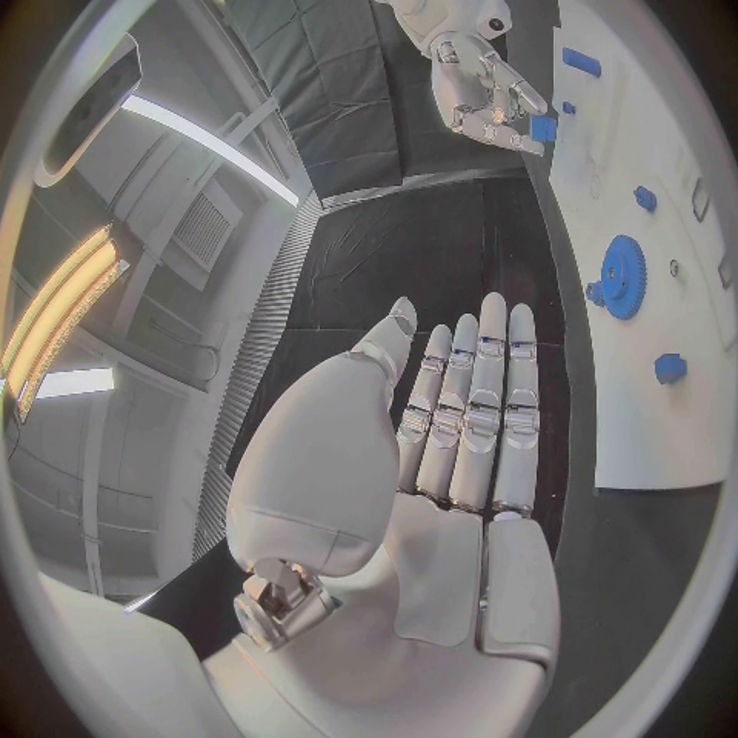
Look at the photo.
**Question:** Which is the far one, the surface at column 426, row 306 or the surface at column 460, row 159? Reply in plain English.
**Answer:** Looking at the surface at column 426, row 306 and the surface at column 460, row 159, the one further back is the surface at column 460, row 159.

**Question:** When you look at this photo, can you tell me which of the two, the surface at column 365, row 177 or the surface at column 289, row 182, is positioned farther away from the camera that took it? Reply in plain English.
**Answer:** Looking at the surface at column 365, row 177 and the surface at column 289, row 182, the one further back is the surface at column 289, row 182.

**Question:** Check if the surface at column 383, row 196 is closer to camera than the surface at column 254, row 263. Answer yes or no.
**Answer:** Yes.

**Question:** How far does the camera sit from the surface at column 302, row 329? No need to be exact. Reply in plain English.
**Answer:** The surface at column 302, row 329 lies at roughly 110 cm from the camera.

